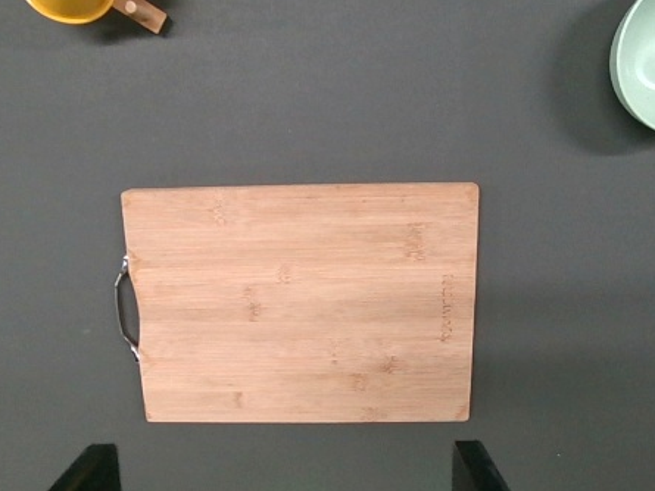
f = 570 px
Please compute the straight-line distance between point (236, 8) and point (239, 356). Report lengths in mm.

326 mm

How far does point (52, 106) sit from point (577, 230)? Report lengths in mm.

504 mm

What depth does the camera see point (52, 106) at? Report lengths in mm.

528 mm

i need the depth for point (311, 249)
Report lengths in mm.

538 mm

